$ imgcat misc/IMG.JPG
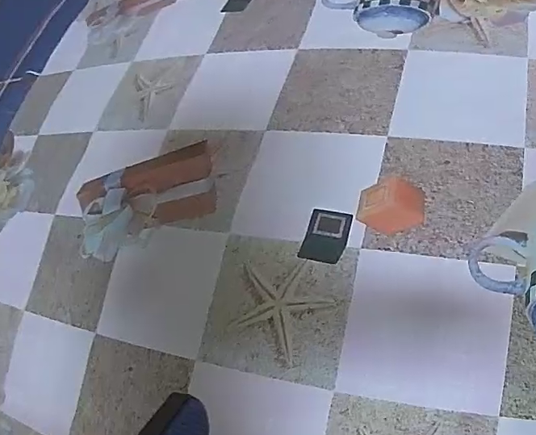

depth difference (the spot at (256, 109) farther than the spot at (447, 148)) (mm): 54
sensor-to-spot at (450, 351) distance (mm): 181
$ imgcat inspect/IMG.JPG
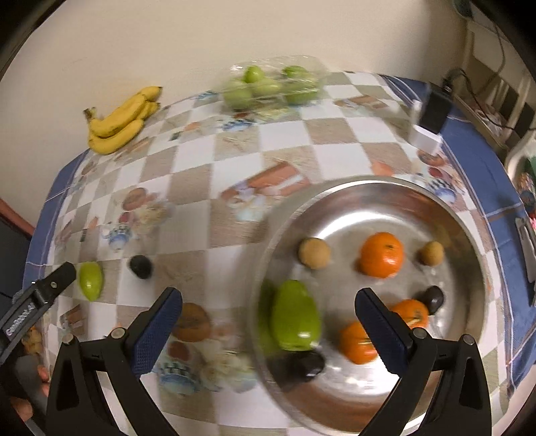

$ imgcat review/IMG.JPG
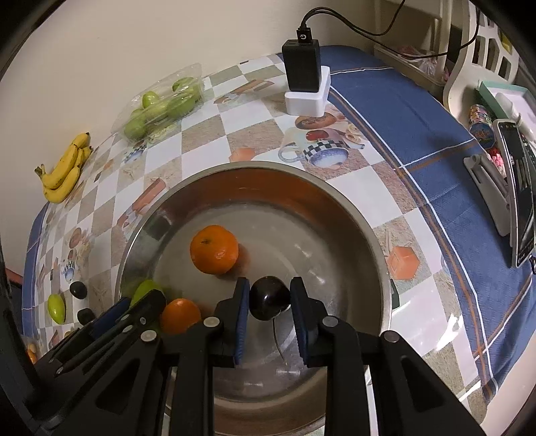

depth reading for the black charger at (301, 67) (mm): 177
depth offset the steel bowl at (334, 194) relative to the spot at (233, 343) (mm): 79
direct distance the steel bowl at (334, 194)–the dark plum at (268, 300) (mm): 90
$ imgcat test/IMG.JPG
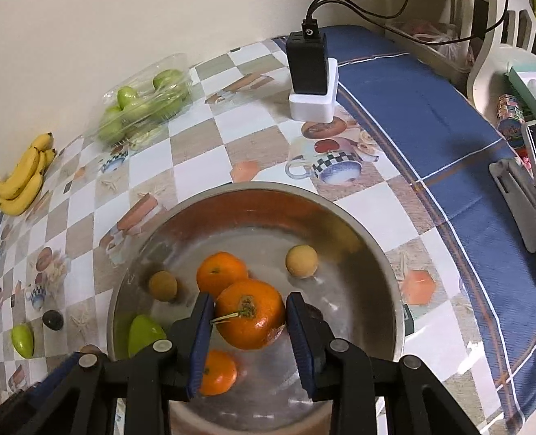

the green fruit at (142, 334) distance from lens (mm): 167
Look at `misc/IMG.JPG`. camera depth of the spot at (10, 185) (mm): 341
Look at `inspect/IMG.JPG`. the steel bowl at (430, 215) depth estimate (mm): 163
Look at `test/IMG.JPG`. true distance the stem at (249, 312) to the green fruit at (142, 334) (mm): 118
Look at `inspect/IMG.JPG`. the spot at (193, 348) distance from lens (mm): 166
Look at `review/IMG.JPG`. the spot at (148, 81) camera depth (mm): 315
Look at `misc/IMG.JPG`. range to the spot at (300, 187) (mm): 242
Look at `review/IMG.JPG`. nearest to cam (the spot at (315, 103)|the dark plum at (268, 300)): dark plum at (268, 300)
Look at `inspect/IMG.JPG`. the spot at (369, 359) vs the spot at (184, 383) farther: spot at (184, 383)
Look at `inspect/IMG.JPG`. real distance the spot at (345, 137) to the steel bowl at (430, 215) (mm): 153
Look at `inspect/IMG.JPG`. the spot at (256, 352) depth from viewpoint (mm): 131
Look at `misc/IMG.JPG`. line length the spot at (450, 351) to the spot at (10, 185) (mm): 323
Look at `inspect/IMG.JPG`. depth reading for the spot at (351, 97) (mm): 291
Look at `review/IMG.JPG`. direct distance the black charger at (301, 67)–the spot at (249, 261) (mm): 220
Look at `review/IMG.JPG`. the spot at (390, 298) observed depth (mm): 110
